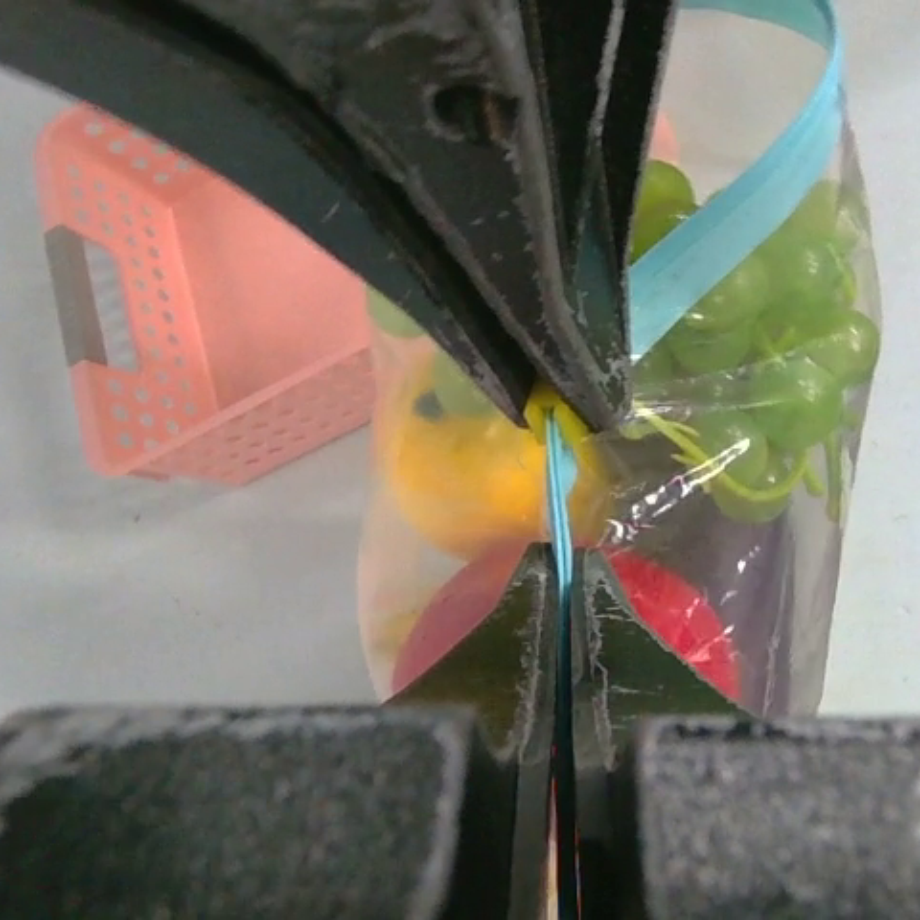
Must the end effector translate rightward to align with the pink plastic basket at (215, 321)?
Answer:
nope
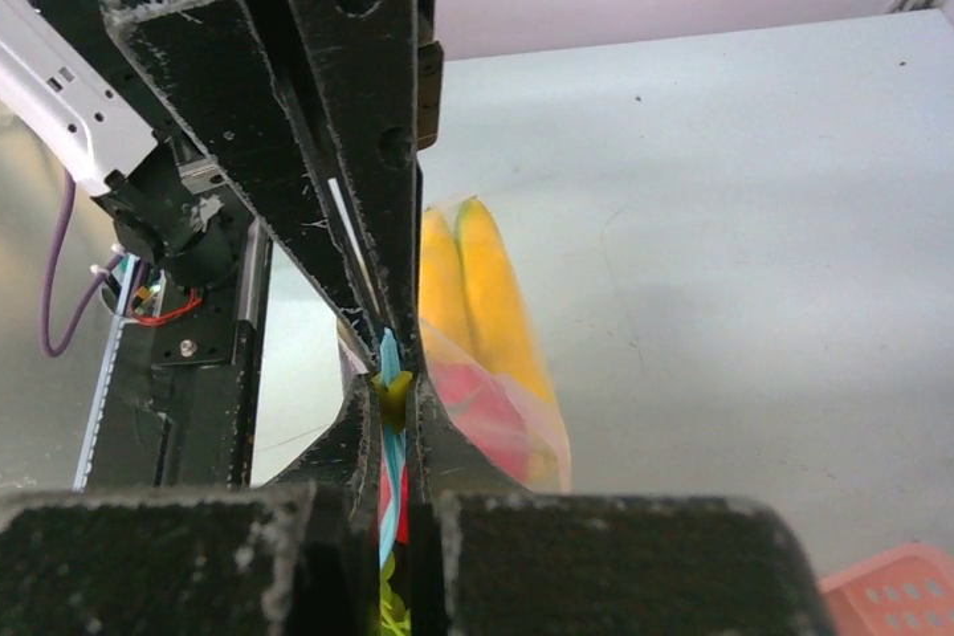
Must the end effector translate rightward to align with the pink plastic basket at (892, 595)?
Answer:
yep
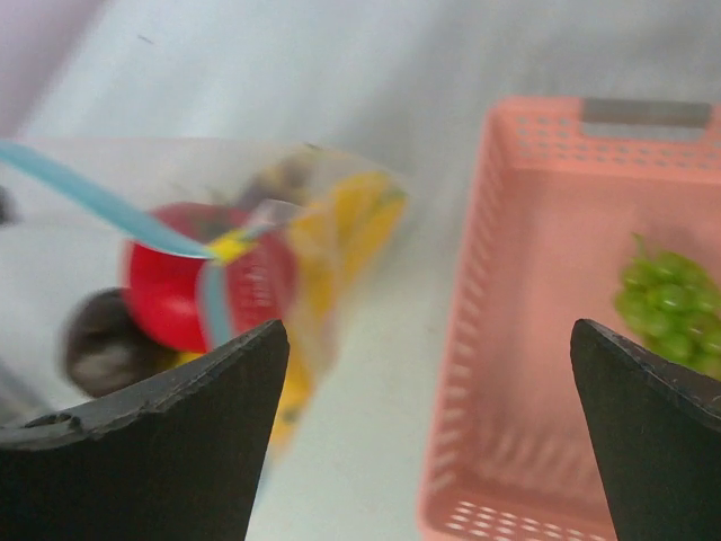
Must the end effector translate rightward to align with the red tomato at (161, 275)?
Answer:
nope
